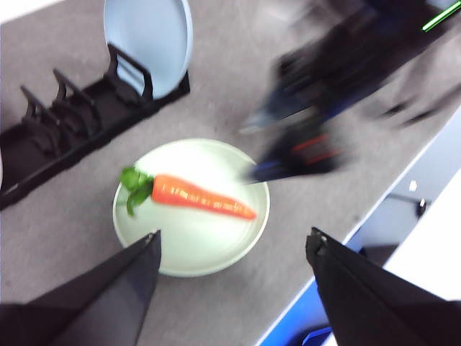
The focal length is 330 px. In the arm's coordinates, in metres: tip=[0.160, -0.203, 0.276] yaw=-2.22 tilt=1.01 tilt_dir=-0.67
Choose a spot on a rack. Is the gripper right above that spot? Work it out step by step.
Rack: pixel (73, 138)
Going straight down, the gripper lands: below the image
Gap right in the image ~ -0.234 m
Gap up in the image ~ 0.278 m
Image right, in the arm's axes = (cos(yaw), sin(yaw)) = (cos(-2.22), sin(-2.22)) = (-0.605, -0.797)
Image up, in the arm's axes = (-sin(yaw), cos(yaw)) = (0.797, -0.605)
Move = gap right * image right + gap up * image up = -0.234 * (-0.605, -0.797) + 0.278 * (0.797, -0.605) = (0.363, 0.018) m
Goal = tip + move = (0.160, -0.203) + (0.363, 0.018) = (0.523, -0.185) m
Length of the move = sqrt(0.363**2 + 0.018**2) = 0.363 m
Lined up (within 0.02 m)? 0.363 >= 0.02, so no
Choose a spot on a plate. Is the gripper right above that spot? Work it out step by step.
Plate: pixel (191, 241)
Going straight down, the gripper lands: below the image
Gap right in the image ~ -0.052 m
Gap up in the image ~ 0.124 m
Image right, in the arm's axes = (cos(yaw), sin(yaw)) = (cos(-2.22), sin(-2.22)) = (-0.605, -0.797)
Image up, in the arm's axes = (-sin(yaw), cos(yaw)) = (0.797, -0.605)
Move = gap right * image right + gap up * image up = -0.052 * (-0.605, -0.797) + 0.124 * (0.797, -0.605) = (0.130, -0.034) m
Goal = tip + move = (0.160, -0.203) + (0.130, -0.034) = (0.290, -0.237) m
Length of the move = sqrt(0.130**2 + (-0.034)**2) = 0.134 m
Lined up (within 0.02 m)? 0.134 >= 0.02, so no
